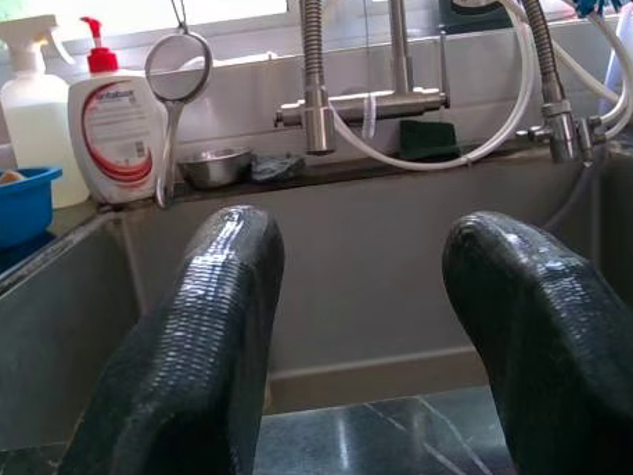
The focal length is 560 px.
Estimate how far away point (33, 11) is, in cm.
63.5
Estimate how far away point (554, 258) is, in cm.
7.6
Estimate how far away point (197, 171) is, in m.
0.581
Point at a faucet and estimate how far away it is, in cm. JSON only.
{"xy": [569, 136], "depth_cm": 46.4}
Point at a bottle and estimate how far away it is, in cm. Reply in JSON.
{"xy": [33, 94], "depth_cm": 57.3}
